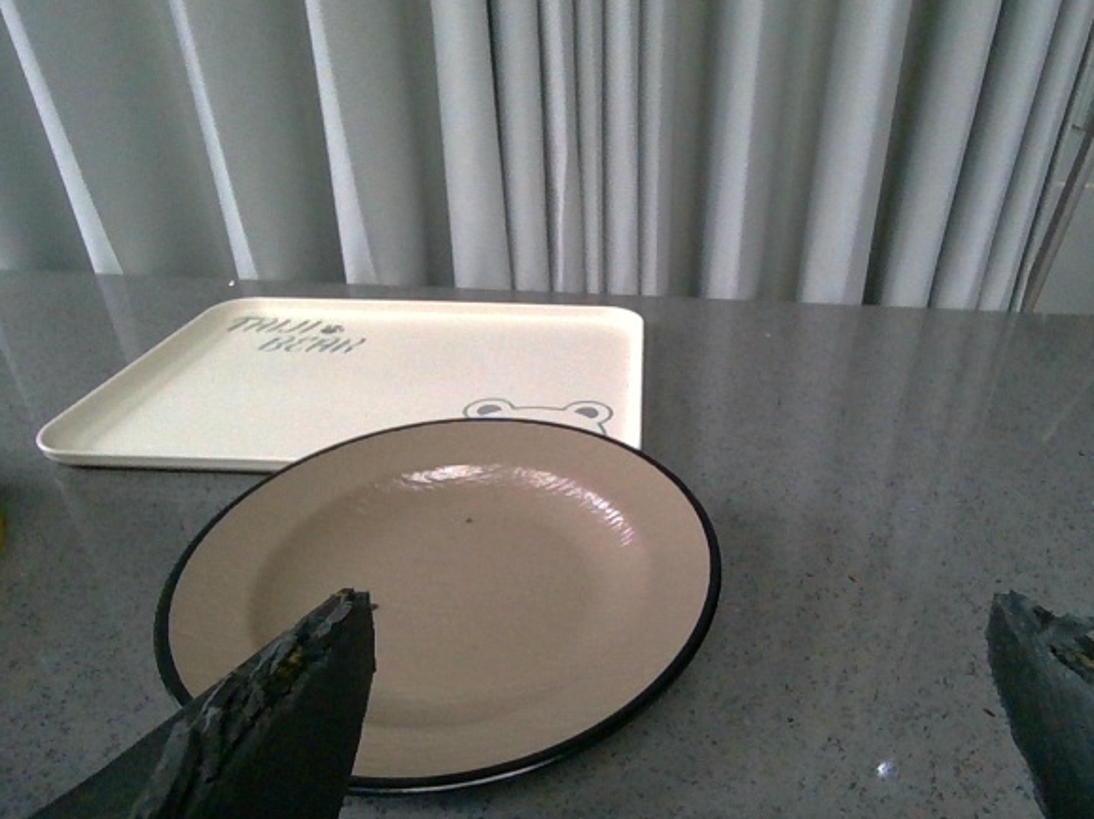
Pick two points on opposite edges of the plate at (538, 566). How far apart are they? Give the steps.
True span ≈ 21.0 cm
Opposite edges: (157, 652), (719, 558)
Span in the image = sqrt((719 - 157)^2 + (652 - 558)^2) = 570 px
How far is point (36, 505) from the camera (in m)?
0.409
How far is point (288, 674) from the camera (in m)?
0.080
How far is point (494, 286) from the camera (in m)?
0.714
